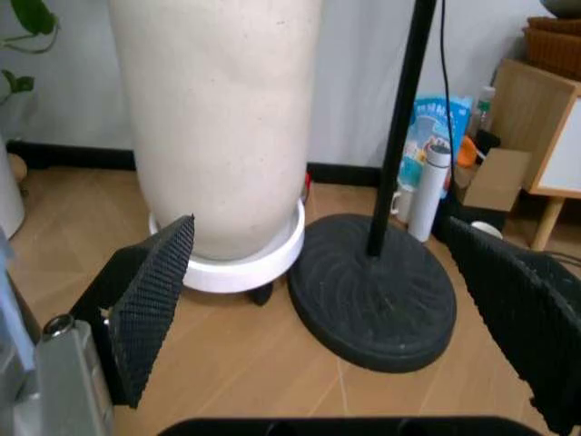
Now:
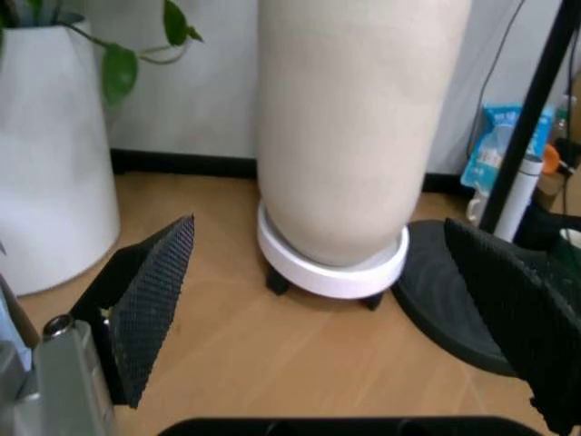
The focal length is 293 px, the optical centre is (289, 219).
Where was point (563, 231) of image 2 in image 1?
[473, 223]
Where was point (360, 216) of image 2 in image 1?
[219, 208]
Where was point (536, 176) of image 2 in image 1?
[445, 168]
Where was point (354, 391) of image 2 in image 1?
[216, 387]
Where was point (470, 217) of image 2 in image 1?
[393, 211]
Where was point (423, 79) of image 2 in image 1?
[260, 63]
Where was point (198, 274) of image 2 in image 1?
[89, 269]
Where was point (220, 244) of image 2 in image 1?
[122, 239]
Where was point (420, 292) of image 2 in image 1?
[309, 286]
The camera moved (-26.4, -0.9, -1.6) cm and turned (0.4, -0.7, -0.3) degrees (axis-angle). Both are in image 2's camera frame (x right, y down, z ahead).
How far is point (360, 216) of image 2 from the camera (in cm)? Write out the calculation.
Match in image 1: (219, 208)
Lens distortion: small
With the camera's turn undone = (219, 208) rotated by (-0.4, 0.7, 0.3) degrees = (223, 210)
Shift in x = 223 − 360 = -137 px
Pixels from centre = 223 − 289 = -66 px
Depth = (focal length × move right − pixels from centre × move ahead) ÷ shift = (293 × (-26.4) − (-66) × (-1.6)) ÷ (-137) = (-7735.2 − 105.6) ÷ (-137) = -7840.8 ÷ (-137) = 57.2 cm
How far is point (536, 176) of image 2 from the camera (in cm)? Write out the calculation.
Match in image 1: (445, 168)
Lens distortion: small, but non-square pixels can throw off triangulation
Estimated depth ≈ 82.2 cm
